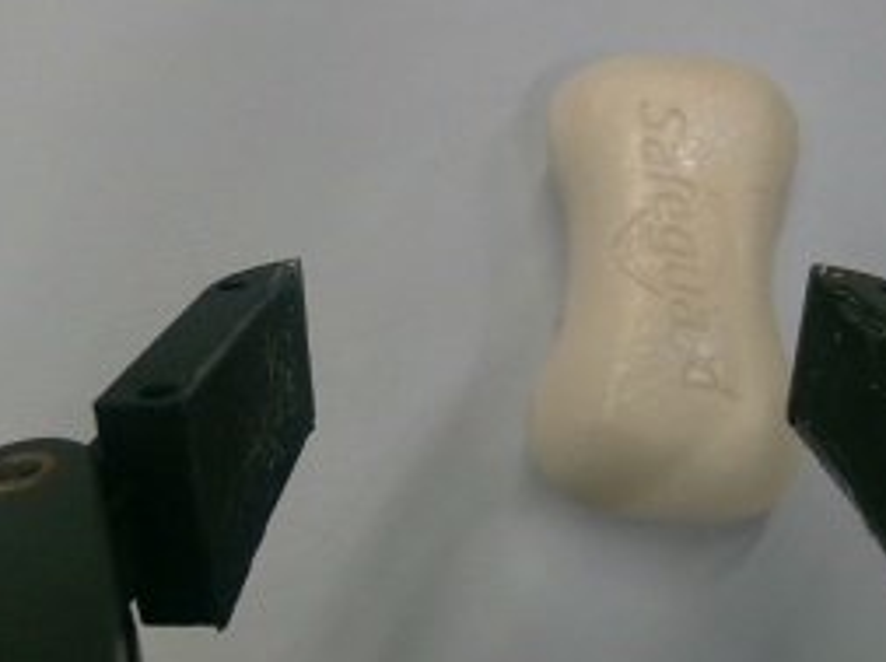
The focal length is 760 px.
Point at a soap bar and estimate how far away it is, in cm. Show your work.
Pixel: (660, 436)
Endpoints: (663, 57), (663, 516)
Size in pixels = 516 − 57 = 459 px
Real size ≈ 8.8 cm
Distance from the camera = focal length × real size ÷ size in pixels = 760 × 8.8 ÷ 459 = 14.6 cm
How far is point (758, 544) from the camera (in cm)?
15.8
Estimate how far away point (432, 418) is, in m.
0.16
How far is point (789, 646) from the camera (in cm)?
15.3
